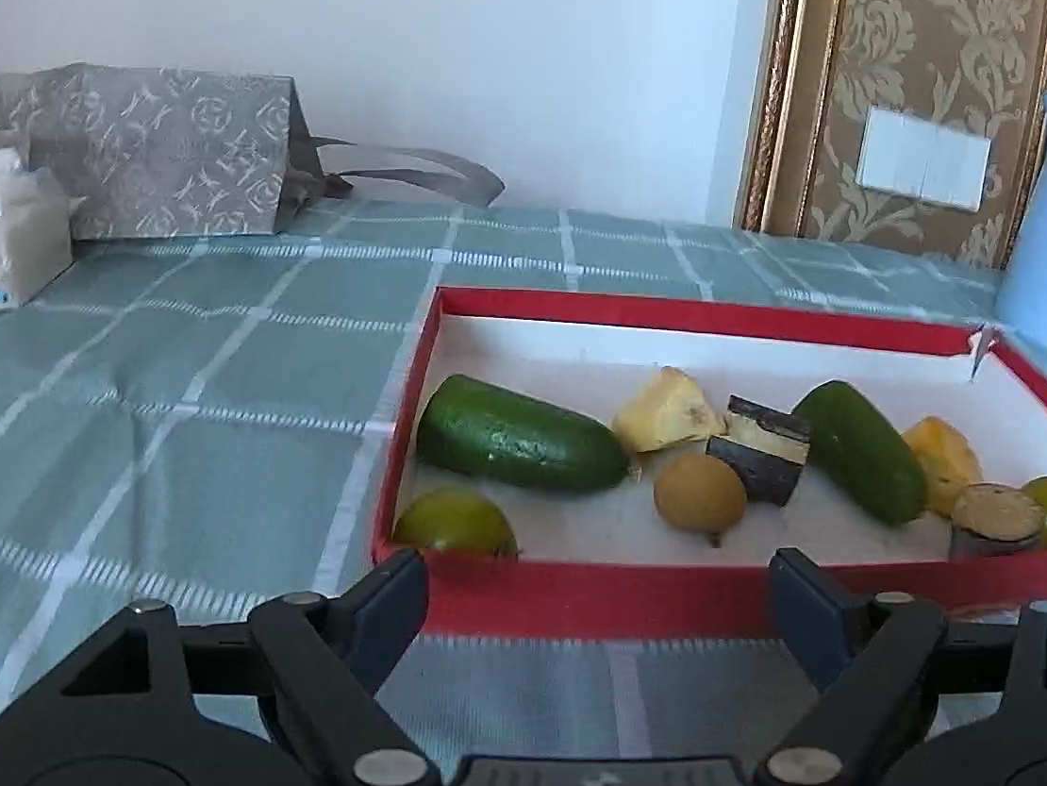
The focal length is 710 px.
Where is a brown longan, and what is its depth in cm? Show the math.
Position in the image: (698, 500)
Endpoints: (658, 474), (743, 516)
Apparent size = √((743 − 658)² + (516 − 474)²) = 95 px
True size ≈ 3.3 cm
Distance from the camera = focal length × true size ÷ apparent size = 710 × 3.3 ÷ 95 = 24.7 cm
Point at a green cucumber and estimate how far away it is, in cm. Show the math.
Position in the image: (517, 436)
Endpoints: (423, 412), (625, 477)
Apparent size = √((625 − 423)² + (477 − 412)²) = 212 px
True size ≈ 7.3 cm
Distance from the camera = focal length × true size ÷ apparent size = 710 × 7.3 ÷ 212 = 24.4 cm
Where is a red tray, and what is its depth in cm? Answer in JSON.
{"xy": [701, 316], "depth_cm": 35.3}
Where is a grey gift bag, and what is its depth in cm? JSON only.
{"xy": [143, 150], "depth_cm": 41.5}
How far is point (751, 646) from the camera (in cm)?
19.9
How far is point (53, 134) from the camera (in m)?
0.379
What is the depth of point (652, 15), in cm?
69.8
